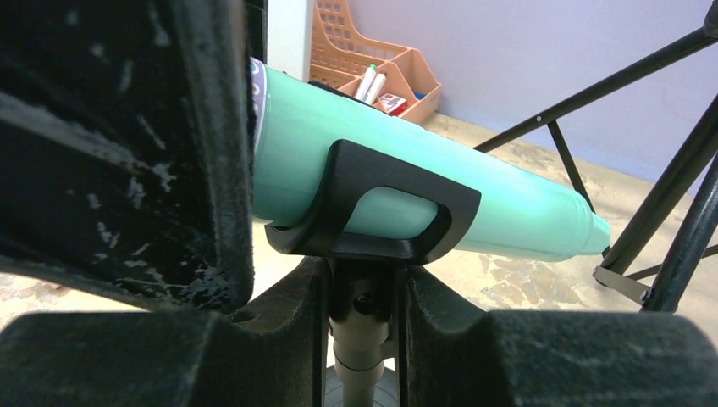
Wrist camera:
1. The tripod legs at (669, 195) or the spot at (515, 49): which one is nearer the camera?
The tripod legs at (669, 195).
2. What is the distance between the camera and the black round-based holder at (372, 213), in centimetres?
About 8.5 centimetres.
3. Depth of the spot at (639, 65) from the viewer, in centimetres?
About 26.6 centimetres.
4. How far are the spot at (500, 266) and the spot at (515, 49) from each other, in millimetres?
About 350 millimetres.
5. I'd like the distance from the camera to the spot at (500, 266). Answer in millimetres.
About 369 millimetres.
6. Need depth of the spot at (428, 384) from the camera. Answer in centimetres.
About 6.0 centimetres.
